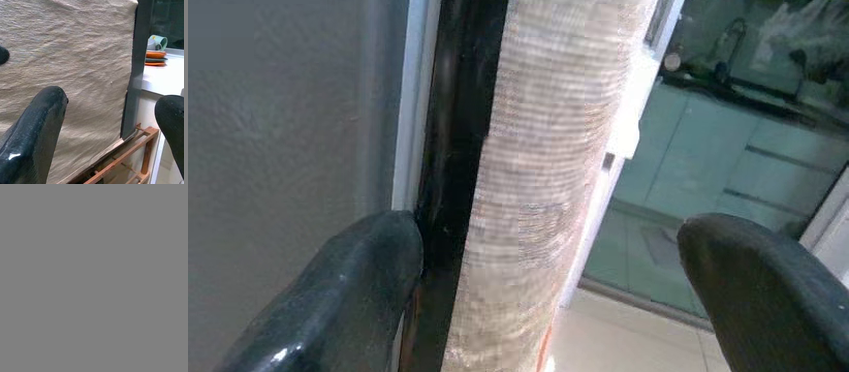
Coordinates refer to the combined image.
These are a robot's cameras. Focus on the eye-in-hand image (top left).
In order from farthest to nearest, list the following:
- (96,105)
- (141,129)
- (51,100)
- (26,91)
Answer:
(141,129) > (96,105) > (26,91) > (51,100)

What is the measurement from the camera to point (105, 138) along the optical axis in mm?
410

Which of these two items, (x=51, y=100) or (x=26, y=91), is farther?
(x=26, y=91)

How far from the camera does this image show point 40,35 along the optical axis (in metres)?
0.240

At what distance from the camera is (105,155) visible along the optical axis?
430mm

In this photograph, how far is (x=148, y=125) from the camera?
2.083 feet

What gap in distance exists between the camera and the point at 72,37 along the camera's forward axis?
10.82 inches

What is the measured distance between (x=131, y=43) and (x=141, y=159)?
0.437m

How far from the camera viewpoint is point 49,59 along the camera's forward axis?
258 mm

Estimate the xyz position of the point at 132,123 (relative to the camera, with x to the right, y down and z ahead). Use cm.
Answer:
(11.1, 8.7, 50.6)

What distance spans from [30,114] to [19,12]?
0.628 feet

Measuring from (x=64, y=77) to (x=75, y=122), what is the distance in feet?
0.297

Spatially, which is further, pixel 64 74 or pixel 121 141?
pixel 121 141

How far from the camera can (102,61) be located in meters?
0.337

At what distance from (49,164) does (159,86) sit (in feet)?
1.788

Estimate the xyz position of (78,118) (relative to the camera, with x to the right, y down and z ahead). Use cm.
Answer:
(-2.6, 4.8, 32.9)

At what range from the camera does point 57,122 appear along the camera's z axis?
0.088 meters

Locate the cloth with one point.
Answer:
(51, 44)
